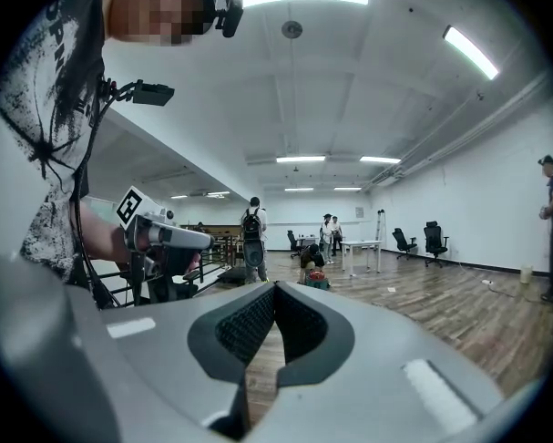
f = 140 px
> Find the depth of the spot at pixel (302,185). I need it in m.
Approx. 5.537 metres.
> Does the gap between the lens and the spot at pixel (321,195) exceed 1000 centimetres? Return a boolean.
False
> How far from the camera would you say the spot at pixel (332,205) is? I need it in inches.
Approx. 211.9 inches.
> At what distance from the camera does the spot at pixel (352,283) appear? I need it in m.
Approx. 2.399 metres.
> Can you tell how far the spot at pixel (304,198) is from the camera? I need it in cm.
Approx. 556.8 centimetres.
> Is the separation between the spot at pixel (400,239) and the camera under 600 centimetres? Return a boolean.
True
